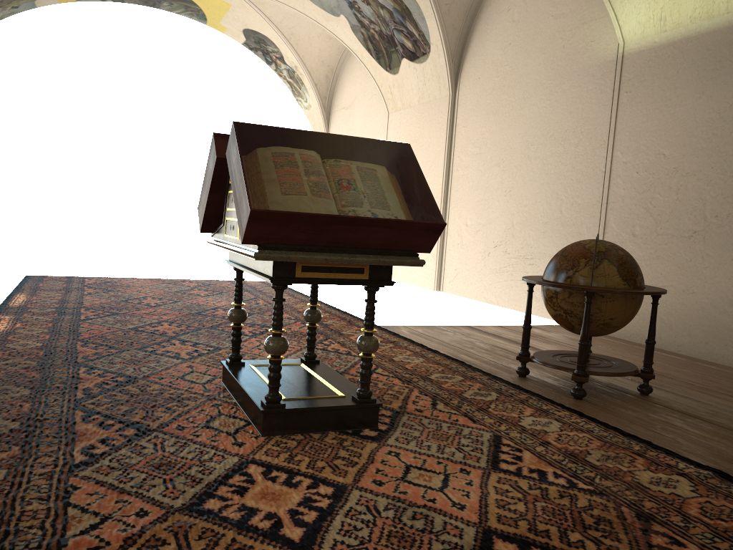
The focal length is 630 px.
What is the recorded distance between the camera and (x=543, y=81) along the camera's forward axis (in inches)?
426

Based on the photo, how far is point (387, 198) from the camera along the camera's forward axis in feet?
13.0

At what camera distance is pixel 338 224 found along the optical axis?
3.74 m

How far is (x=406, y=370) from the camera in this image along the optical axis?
6049 millimetres

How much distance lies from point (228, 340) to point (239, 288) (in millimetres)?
1996

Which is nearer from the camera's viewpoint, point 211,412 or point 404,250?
point 404,250

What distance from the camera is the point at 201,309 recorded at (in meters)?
8.94

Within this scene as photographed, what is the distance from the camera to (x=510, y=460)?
3.85 metres

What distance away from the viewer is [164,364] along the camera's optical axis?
561cm

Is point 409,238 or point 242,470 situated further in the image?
point 409,238

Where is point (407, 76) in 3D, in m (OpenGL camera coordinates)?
(0.96, 4.91, -14.76)

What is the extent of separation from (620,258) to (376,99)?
41.8ft

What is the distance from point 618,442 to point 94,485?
3.29 meters

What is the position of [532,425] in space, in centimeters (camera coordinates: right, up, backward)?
(119, -99, -458)

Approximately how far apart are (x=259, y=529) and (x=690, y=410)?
4133mm

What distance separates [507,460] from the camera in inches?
152

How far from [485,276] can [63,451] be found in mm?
9696

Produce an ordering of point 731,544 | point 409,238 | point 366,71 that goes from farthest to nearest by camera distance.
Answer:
point 366,71, point 409,238, point 731,544

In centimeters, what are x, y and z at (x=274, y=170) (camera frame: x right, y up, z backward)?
(-55, 70, -378)

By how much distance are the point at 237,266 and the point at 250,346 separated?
207cm

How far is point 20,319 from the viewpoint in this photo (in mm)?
7236

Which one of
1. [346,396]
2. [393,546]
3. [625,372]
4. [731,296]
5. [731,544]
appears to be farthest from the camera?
[731,296]
